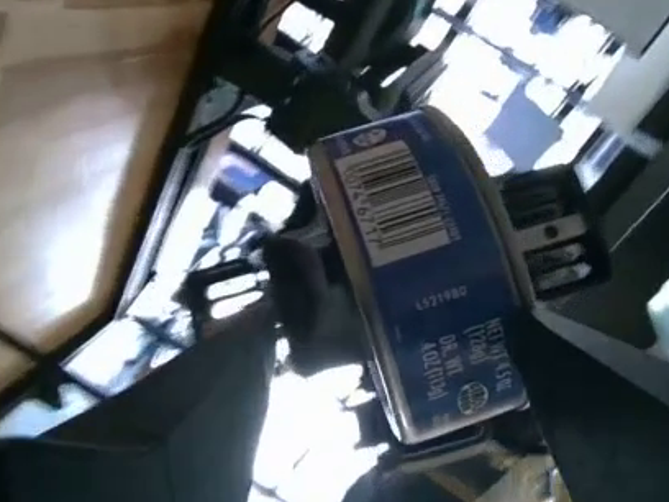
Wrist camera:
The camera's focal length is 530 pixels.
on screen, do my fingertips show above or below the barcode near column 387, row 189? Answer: Below.
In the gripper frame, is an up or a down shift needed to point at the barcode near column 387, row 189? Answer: Up.
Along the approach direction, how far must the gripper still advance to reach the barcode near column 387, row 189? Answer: About 0.4 in.
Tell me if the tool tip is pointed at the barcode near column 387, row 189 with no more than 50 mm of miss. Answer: Yes.
